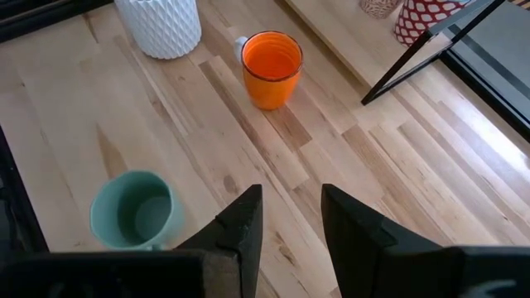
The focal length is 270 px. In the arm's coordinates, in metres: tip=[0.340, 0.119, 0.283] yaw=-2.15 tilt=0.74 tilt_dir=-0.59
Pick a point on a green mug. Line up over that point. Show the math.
Green mug: pixel (132, 210)
Spot straight below the gripper: (275, 240)
Offset right in the picture ≈ -0.195 m
Offset up in the picture ≈ 0.035 m
Picture right, in the arm's axes = (cos(yaw), sin(yaw)) = (cos(-2.15), sin(-2.15)) = (-0.547, -0.837)
Picture up, in the arm's axes = (-sin(yaw), cos(yaw)) = (0.837, -0.547)
Move = offset right × picture right + offset up × picture up = -0.195 × (-0.547, -0.837) + 0.035 × (0.837, -0.547) = (0.136, 0.144) m
Goal = tip + move = (0.340, 0.119) + (0.136, 0.144) = (0.476, 0.263) m
Length of the move = √(0.136² + 0.144²) = 0.198 m
Lined up already (within 0.02 m)? 0.198 ≥ 0.02, so no
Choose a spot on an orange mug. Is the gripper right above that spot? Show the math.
Orange mug: pixel (272, 68)
Spot straight below the gripper: (275, 240)
Offset right in the picture ≈ -0.006 m
Offset up in the picture ≈ 0.256 m
Picture right, in the arm's axes = (cos(yaw), sin(yaw)) = (cos(-2.15), sin(-2.15)) = (-0.547, -0.837)
Picture up, in the arm's axes = (-sin(yaw), cos(yaw)) = (0.837, -0.547)
Move = offset right × picture right + offset up × picture up = -0.006 × (-0.547, -0.837) + 0.256 × (0.837, -0.547) = (0.218, -0.135) m
Goal = tip + move = (0.340, 0.119) + (0.218, -0.135) = (0.558, -0.016) m
Length of the move = √(0.218² + (-0.135)²) = 0.256 m
Lined up (within 0.02 m)? 0.256 ≥ 0.02, so no
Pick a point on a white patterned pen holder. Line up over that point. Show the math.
White patterned pen holder: pixel (159, 24)
Spot straight below the gripper: (275, 240)
Offset right in the picture ≈ -0.179 m
Offset up in the picture ≈ 0.307 m
Picture right, in the arm's axes = (cos(yaw), sin(yaw)) = (cos(-2.15), sin(-2.15)) = (-0.547, -0.837)
Picture up, in the arm's axes = (-sin(yaw), cos(yaw)) = (0.837, -0.547)
Move = offset right × picture right + offset up × picture up = -0.179 × (-0.547, -0.837) + 0.307 × (0.837, -0.547) = (0.355, -0.018) m
Goal = tip + move = (0.340, 0.119) + (0.355, -0.018) = (0.695, 0.101) m
Length of the move = √(0.355² + (-0.018)²) = 0.355 m
Lined up already (within 0.02 m)? 0.355 ≥ 0.02, so no
